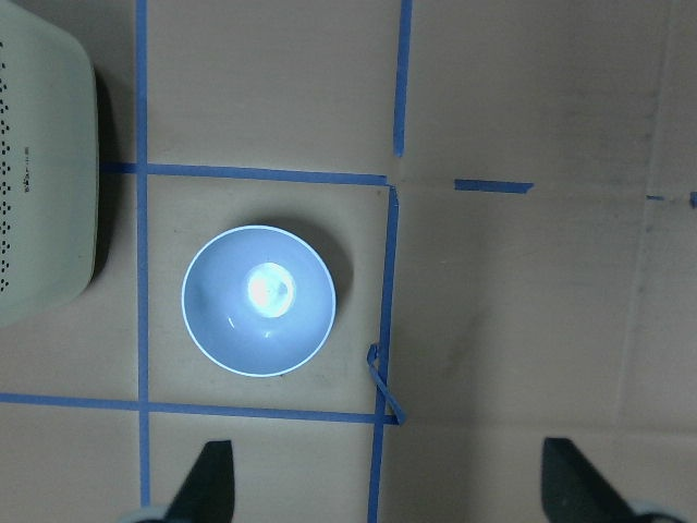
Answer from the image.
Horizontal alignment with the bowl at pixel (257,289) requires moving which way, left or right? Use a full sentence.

To reach the bowl at pixel (257,289), the hand has to go left.

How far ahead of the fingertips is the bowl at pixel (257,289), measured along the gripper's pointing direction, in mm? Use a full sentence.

Only counting the approach direction, the bowl at pixel (257,289) is forward of the fingertip plane by 329 mm.

